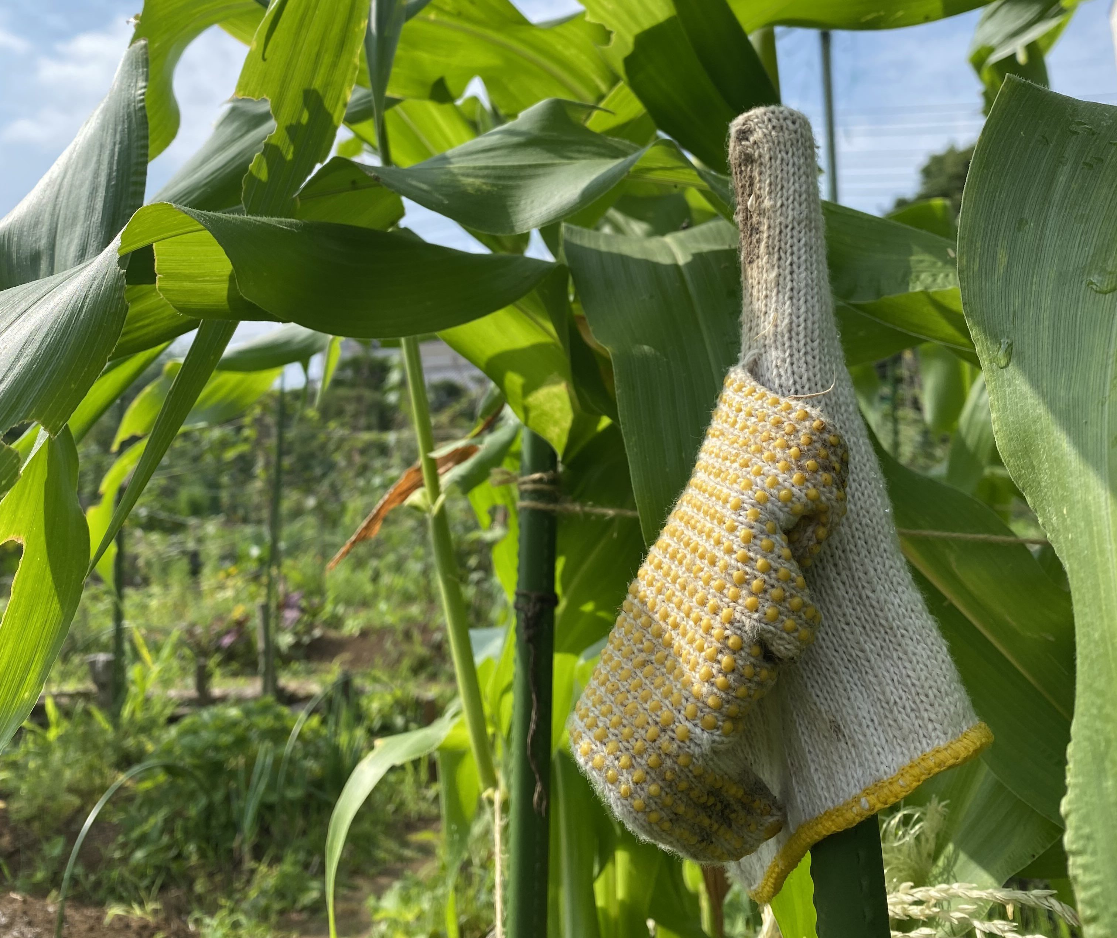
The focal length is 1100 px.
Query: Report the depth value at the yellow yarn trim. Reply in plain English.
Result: The distance between the lens and the yellow yarn trim is 34.6 centimetres.
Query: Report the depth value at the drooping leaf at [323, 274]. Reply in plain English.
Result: The distance between the lens and the drooping leaf at [323, 274] is 42.1 centimetres.
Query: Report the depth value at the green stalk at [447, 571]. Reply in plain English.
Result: The distance between the lens and the green stalk at [447, 571] is 62.8 centimetres.
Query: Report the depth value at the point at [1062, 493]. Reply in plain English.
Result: The distance between the lens and the point at [1062, 493] is 29.7 centimetres.
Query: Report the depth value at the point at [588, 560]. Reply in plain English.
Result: The distance between the lens and the point at [588, 560] is 61.4 centimetres.
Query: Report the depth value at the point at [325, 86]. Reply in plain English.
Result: The distance between the lens and the point at [325, 86] is 45.1 centimetres.
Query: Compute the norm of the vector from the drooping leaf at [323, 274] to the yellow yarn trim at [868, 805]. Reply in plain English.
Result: The yellow yarn trim at [868, 805] lies at a distance from the drooping leaf at [323, 274] of about 27.0 centimetres.
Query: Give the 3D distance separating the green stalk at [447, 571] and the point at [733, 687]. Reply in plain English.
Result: The real-world distance between the green stalk at [447, 571] and the point at [733, 687] is approximately 31.0 centimetres.
